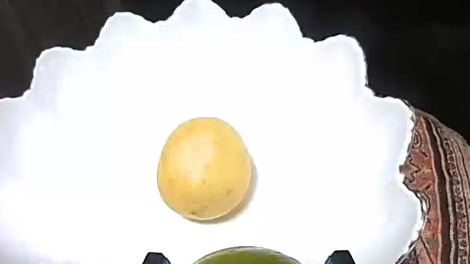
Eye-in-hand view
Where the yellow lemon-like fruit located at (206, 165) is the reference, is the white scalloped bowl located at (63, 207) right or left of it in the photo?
left
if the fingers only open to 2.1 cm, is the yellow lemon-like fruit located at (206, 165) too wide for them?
yes
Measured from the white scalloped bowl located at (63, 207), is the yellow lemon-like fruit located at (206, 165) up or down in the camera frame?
up
